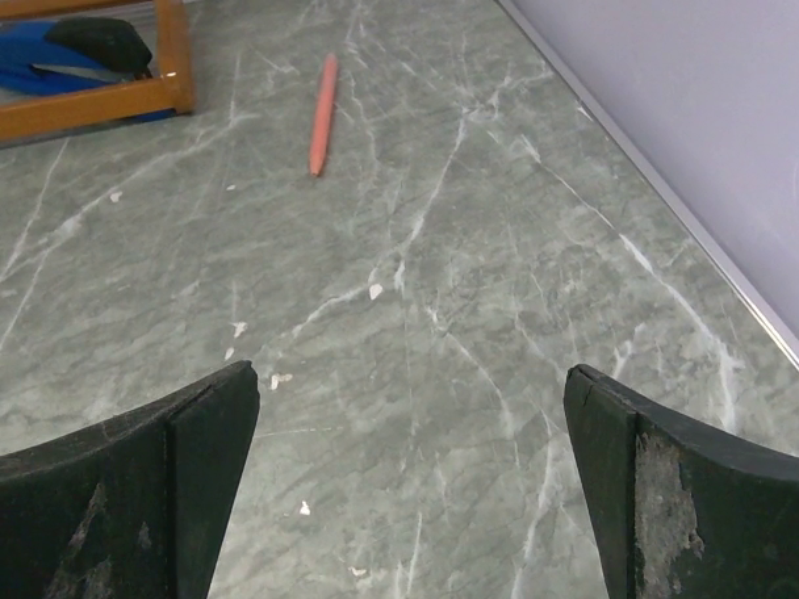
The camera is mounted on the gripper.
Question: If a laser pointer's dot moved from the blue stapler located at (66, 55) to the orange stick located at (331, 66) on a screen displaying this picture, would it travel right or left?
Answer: right

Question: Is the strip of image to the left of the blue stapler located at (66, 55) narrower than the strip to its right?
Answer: yes

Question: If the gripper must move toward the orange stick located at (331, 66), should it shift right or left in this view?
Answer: left

